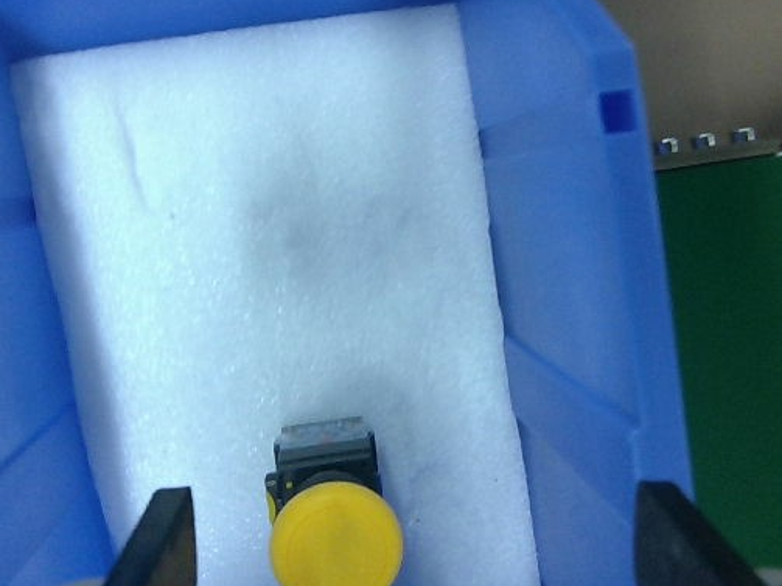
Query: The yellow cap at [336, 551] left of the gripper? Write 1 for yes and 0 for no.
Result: 1
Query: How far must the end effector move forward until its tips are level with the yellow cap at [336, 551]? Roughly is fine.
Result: The yellow cap at [336, 551] is 4 cm ahead.
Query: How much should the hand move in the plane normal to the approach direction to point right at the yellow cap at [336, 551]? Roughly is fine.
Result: Go 2 cm left and 4 cm down.
